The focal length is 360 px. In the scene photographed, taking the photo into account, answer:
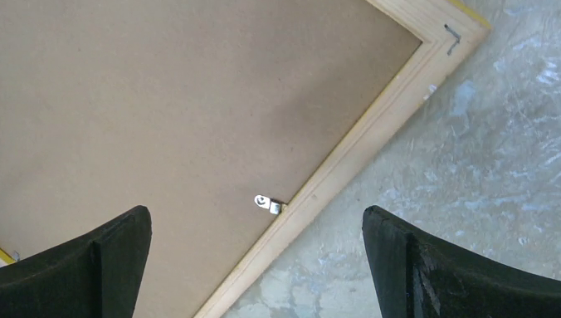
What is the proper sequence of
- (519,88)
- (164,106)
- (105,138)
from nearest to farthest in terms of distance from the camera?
1. (519,88)
2. (164,106)
3. (105,138)

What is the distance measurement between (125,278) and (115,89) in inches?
5.76

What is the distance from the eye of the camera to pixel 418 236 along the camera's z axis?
107mm

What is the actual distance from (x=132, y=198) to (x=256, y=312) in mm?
129

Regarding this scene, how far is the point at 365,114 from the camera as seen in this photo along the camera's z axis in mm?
174

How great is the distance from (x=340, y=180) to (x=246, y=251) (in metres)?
0.089

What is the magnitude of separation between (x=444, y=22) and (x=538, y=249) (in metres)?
0.115

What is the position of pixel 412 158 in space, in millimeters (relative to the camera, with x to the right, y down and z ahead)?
(63, 0, 175)

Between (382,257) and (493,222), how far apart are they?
81 millimetres

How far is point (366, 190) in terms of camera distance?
192mm

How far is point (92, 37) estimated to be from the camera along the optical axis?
0.697 ft

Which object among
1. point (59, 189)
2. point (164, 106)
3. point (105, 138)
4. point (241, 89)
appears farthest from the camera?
point (59, 189)

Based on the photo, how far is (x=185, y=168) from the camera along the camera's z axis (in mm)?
232

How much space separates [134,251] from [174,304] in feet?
0.688

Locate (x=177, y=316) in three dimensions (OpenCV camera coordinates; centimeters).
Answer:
(-9.4, 14.3, 31.5)

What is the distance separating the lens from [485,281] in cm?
7.3

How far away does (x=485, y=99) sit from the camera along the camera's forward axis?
15.3 centimetres

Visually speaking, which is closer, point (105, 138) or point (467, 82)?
point (467, 82)

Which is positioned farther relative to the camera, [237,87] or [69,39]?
[69,39]

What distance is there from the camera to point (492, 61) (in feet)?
0.478

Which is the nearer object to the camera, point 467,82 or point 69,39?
point 467,82

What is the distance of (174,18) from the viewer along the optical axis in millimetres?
187

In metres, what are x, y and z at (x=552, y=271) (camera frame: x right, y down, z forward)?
(0.130, 0.054, 0.175)
